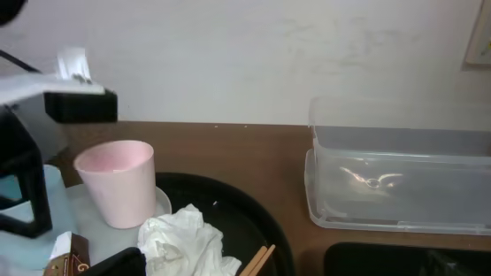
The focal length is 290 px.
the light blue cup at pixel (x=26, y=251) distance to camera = 11 in.
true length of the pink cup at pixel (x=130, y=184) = 4 in.
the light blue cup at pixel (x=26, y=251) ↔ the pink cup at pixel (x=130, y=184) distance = 4 in.
